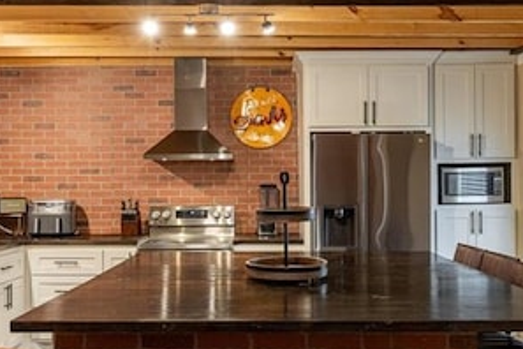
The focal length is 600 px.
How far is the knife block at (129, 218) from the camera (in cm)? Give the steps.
Edges: (130, 198), (131, 237)
Real size ~ 34.1 cm
Size in the image = sqrt((131 - 130)**2 + (237 - 198)**2) = 39 px
Depth = focal length * real size / size in the image = 600 * 34.1 / 39 = 524.6 cm
